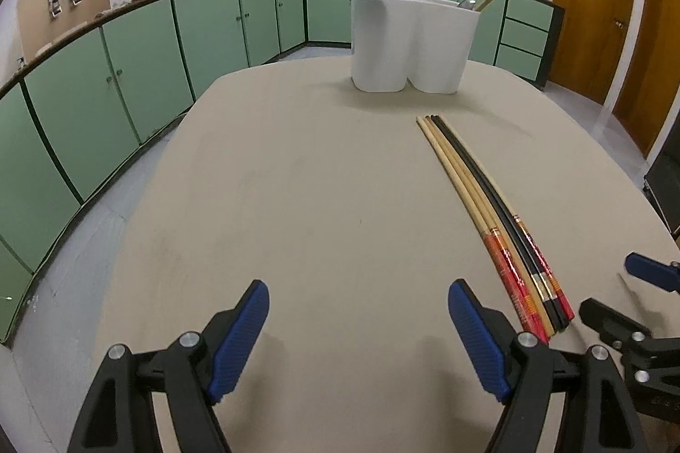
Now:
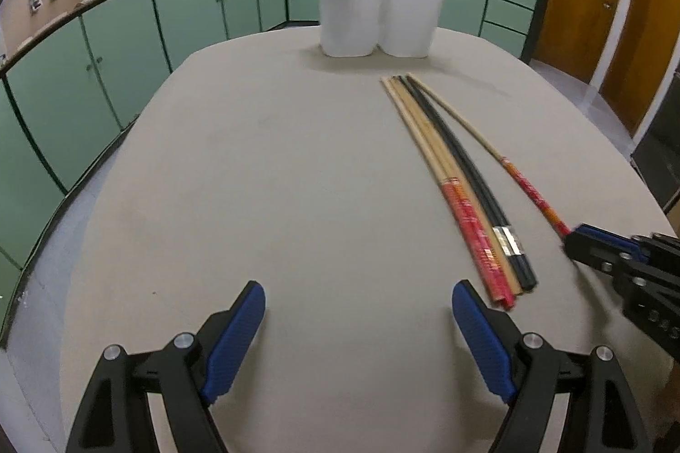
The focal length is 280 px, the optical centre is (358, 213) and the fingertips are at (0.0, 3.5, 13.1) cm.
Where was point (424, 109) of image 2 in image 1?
[461, 155]
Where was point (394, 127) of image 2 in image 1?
[433, 171]
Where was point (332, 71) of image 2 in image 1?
[366, 108]
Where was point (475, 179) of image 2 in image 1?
[513, 227]
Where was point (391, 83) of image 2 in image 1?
[427, 125]
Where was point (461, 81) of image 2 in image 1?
[491, 121]
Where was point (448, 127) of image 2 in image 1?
[485, 175]
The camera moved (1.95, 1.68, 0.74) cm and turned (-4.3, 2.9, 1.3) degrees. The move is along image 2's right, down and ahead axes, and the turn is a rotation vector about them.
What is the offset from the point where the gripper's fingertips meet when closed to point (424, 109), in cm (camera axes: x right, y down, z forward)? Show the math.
In image 1: (461, 155)
Lens distortion: too large to triangulate
Depth by eye ≈ 21.0 cm
Right of the camera ≈ 5.3 cm
Down from the camera ≈ -8.4 cm
From the fingertips = (right, down, depth) − fingertips = (5.3, -8.4, 21.0) − (0.0, 3.5, 13.1) = (5.3, -11.9, 7.9) cm
Would closing now pinch that exact spot? no
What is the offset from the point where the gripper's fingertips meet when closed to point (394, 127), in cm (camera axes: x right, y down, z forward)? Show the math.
In image 1: (433, 171)
Lens distortion: small
Corrected for the turn = (433, 171) rotated by (4.3, -2.9, -1.3) degrees = (418, 148)
Shift in x = 418 − 394 = 24 px
Pixels from centre = 418 − 358 = 60 px
Depth = (focal length × move right − pixels from centre × move ahead) / shift = (280 × 1.95 − 60 × 0.74) / 24 = (546 − 44.4) / 24 = 501.6 / 24 = 20.9 cm
Right of the camera ≈ 2.8 cm
Down from the camera ≈ -6.7 cm
From the fingertips = (right, down, depth) − fingertips = (2.8, -6.7, 20.9) − (0.0, 3.5, 13.1) = (2.8, -10.2, 7.8) cm
Would closing now pinch that exact spot? no
